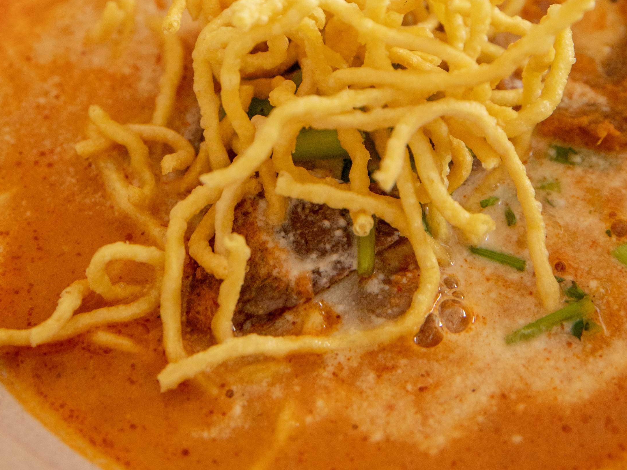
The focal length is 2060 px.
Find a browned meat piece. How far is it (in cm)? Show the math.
Pixel: (282, 262)
Edge pixels: (187, 312), (380, 221)
Apparent size = √((380 − 187)² + (312 − 221)²) = 213 px
Real size ≈ 3.2 cm
Distance = focal length × real size / apparent size = 2060 × 3.2 / 213 = 30.9 cm
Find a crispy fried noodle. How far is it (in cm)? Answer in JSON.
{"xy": [322, 73], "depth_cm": 31.3}
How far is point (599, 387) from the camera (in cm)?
30.4
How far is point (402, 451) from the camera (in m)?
0.299
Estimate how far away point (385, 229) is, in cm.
31.6
